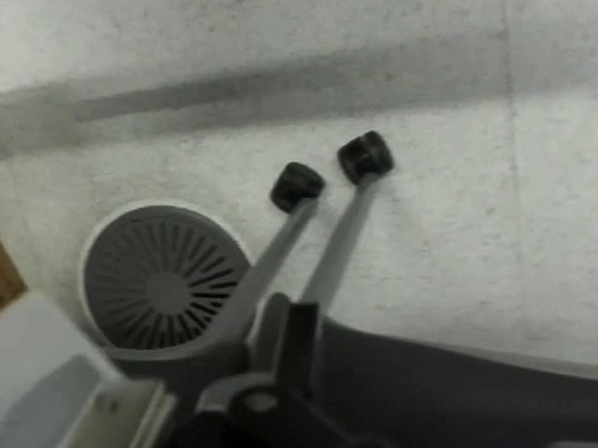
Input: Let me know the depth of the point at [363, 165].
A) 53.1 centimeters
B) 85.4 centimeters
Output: B) 85.4 centimeters
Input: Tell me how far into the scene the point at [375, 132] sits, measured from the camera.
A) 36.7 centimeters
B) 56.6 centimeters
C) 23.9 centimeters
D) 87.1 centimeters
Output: D) 87.1 centimeters
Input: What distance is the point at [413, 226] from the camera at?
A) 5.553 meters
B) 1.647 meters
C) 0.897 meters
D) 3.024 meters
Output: C) 0.897 meters
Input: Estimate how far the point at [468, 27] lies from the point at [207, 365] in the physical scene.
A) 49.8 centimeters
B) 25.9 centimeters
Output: A) 49.8 centimeters
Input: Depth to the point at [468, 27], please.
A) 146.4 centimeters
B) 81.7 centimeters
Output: B) 81.7 centimeters
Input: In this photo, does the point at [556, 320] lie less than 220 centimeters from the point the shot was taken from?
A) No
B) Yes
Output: B) Yes
